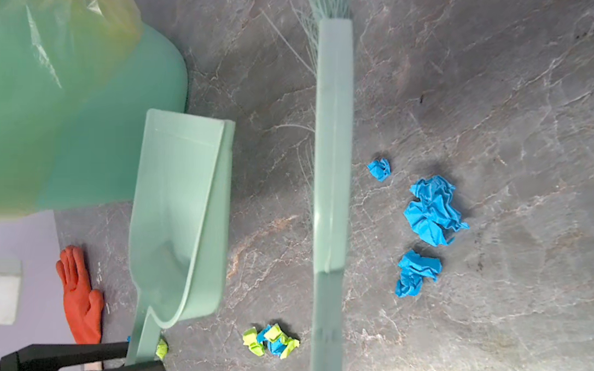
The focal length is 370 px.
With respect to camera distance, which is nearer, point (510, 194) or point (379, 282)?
point (510, 194)

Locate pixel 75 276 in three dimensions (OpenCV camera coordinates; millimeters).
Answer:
(-374, 149, 641)

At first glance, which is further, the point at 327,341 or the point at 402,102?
the point at 402,102

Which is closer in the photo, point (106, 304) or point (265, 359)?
point (265, 359)

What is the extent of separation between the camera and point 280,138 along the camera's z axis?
1.139ft

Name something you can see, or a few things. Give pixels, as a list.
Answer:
- matching brush (332, 166)

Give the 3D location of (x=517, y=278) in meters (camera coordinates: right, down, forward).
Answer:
(0.140, 0.056, 0.220)

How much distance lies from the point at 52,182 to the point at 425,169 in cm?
33.0

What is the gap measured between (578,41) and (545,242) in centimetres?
10.7

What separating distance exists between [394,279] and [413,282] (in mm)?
17

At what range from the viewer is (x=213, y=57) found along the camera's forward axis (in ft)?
1.336

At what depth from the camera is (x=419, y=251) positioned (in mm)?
261

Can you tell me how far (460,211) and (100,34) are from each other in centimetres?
32.3

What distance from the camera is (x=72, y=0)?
323mm

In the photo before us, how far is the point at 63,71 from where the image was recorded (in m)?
0.320

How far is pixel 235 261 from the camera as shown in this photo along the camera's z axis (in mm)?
394

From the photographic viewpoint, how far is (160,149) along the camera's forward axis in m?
0.295

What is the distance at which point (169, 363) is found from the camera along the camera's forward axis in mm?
490
